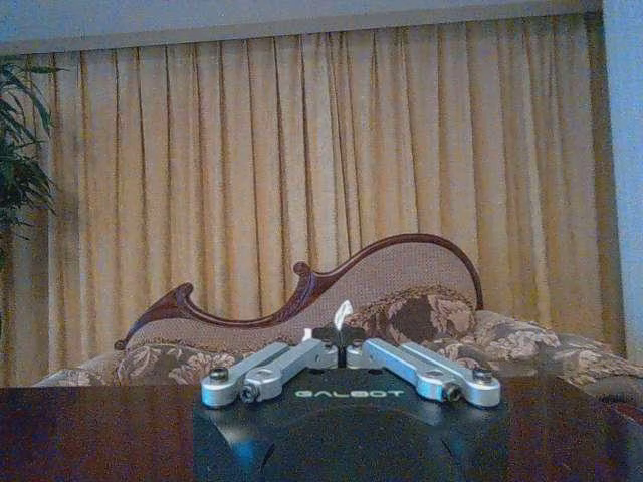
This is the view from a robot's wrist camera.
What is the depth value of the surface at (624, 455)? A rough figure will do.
About 15 in
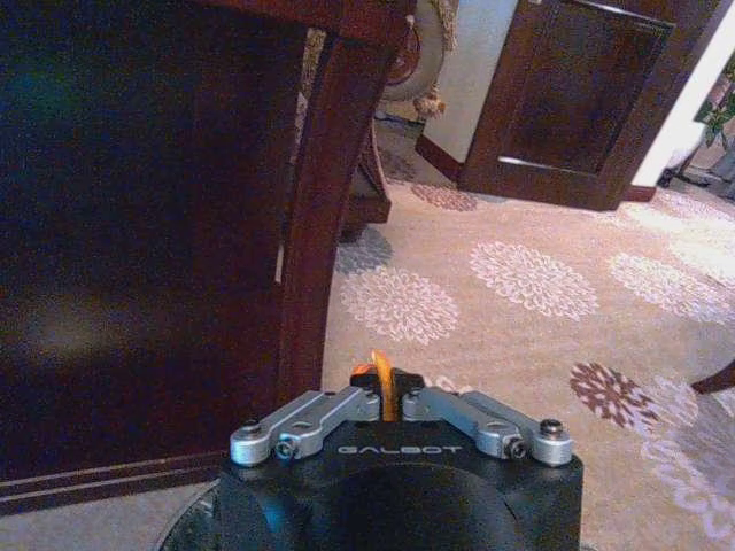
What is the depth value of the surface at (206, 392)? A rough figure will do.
About 30 in
